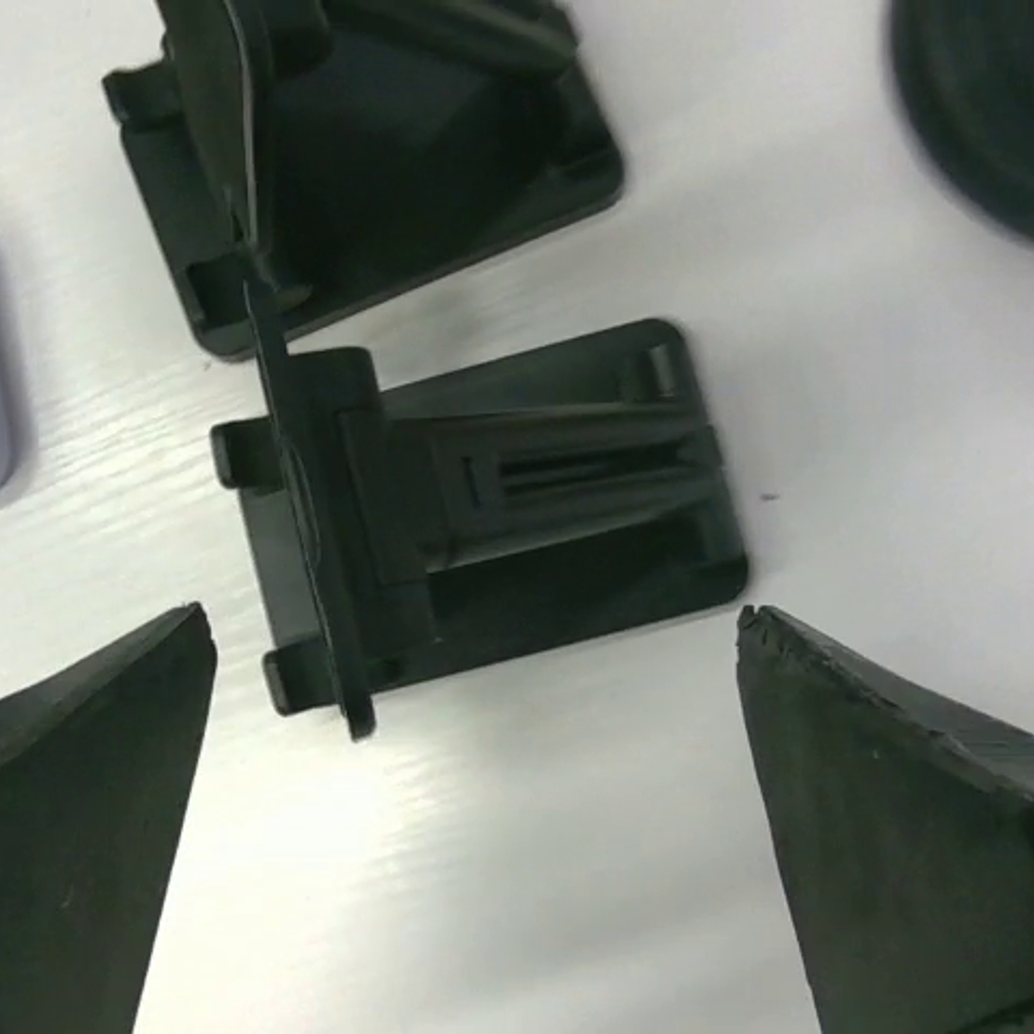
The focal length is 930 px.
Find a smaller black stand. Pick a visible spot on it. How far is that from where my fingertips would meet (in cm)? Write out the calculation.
Where the fingertips would meet: at (472, 625), depth: about 15.0 cm
Smaller black stand: at (490, 507), depth: about 15.7 cm
Forward = object depth - fingertip depth = 15.7 - 15.0 = 0.7 cm
Right of the fingertips: about 0.3 cm
Down from the fingertips: about -1.9 cm
Total distance = sqrt(forward^2 + right^2 + down^2) = sqrt(0.7^2 + 0.3^2 + (-1.9)^2) = 2.0 cm
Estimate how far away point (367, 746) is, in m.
0.228
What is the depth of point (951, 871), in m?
0.082
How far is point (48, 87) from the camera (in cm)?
24.4
